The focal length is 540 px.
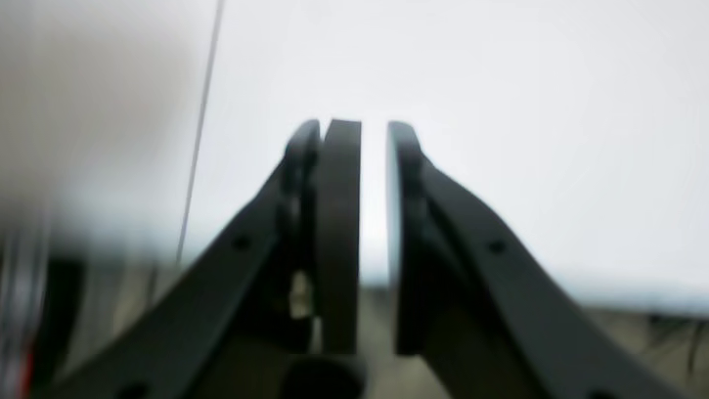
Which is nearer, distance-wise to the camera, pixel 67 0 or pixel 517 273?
pixel 517 273

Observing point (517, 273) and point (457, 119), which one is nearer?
point (517, 273)

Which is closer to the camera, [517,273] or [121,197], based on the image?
[517,273]

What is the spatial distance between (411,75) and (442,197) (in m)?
0.127

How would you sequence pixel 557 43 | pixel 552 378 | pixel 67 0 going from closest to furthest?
pixel 552 378
pixel 67 0
pixel 557 43

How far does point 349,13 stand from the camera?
0.650 ft

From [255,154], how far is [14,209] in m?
0.079

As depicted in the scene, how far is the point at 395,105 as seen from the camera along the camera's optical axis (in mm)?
210

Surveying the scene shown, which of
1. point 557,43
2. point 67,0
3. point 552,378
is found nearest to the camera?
point 552,378

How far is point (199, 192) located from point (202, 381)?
13.9cm

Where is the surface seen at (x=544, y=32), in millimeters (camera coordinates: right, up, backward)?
(81, 71, -229)

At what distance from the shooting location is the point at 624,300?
0.273 meters

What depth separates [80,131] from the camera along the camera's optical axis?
0.176 meters

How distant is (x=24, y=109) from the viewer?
0.560 ft

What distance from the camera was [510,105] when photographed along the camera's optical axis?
0.748 ft

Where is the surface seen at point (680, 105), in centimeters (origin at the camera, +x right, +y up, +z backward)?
(16.1, 4.7, -26.1)

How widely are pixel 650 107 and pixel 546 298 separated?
225mm

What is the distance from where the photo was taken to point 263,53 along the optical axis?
0.625ft

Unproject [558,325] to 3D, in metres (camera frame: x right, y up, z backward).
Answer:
(0.026, -0.016, -0.066)

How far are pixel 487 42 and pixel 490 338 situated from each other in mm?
175

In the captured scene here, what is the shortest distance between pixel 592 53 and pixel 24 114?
22.4 cm

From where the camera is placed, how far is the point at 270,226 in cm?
8.7

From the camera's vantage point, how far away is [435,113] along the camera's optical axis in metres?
0.216
